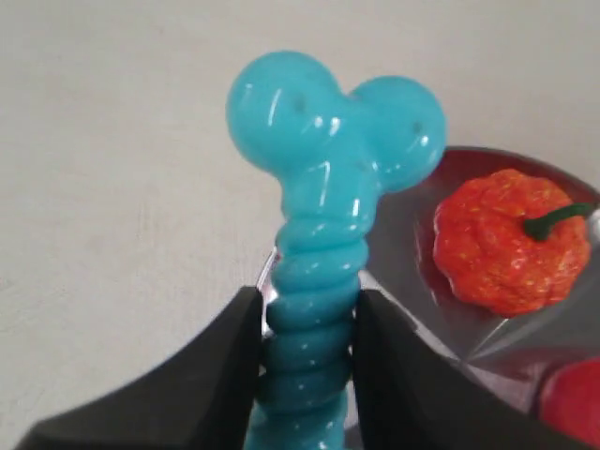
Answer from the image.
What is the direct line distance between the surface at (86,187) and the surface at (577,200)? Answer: 12.6 inches
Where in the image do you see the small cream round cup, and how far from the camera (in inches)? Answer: No small cream round cup in this image
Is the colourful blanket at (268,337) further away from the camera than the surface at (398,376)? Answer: No colourful blanket visible
